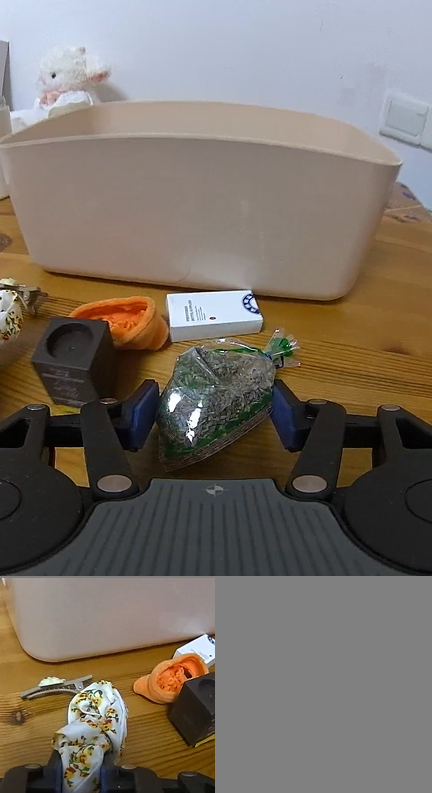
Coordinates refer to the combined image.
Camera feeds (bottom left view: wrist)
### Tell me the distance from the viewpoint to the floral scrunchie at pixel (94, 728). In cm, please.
14.1

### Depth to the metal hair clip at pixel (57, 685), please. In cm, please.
22.3

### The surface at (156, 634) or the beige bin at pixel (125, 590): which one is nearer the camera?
beige bin at pixel (125, 590)

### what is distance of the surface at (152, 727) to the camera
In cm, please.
21.0

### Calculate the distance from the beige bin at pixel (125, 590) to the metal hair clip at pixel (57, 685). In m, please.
0.093

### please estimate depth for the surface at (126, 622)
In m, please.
0.231

